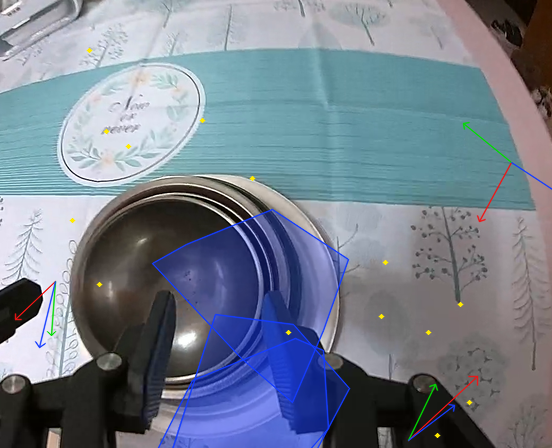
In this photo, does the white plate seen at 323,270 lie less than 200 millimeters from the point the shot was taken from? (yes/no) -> No
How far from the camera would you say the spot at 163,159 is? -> Around 322 millimeters
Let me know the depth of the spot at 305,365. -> Around 83 millimeters
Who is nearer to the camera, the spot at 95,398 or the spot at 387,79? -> The spot at 95,398
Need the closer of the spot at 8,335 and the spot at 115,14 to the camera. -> The spot at 8,335
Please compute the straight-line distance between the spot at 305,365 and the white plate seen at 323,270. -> Around 174 millimeters
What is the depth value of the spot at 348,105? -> Around 342 millimeters
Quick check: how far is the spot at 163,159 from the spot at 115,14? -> Around 409 millimeters
